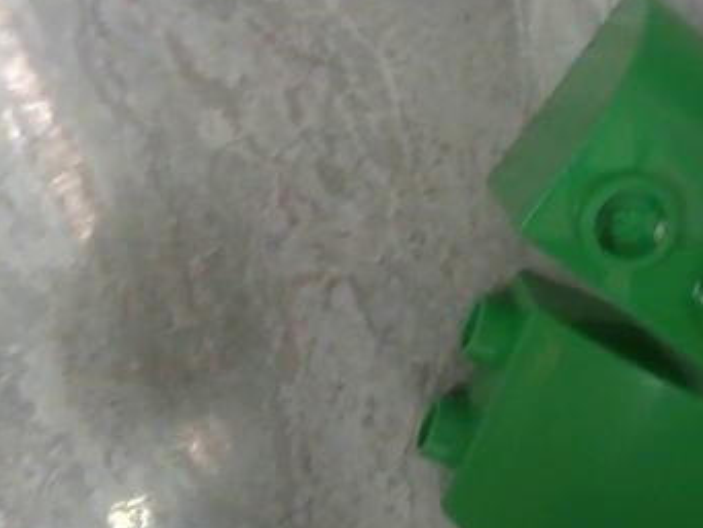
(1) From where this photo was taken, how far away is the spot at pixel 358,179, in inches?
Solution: ~4.3 inches.
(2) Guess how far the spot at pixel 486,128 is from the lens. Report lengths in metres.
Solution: ~0.106 metres.
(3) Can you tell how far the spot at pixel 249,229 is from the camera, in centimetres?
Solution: ~11.2 centimetres.
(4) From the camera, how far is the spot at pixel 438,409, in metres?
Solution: ~0.108 metres.
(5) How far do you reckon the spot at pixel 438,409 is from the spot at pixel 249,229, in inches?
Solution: ~1.4 inches.
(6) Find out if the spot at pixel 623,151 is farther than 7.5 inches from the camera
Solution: Nope.
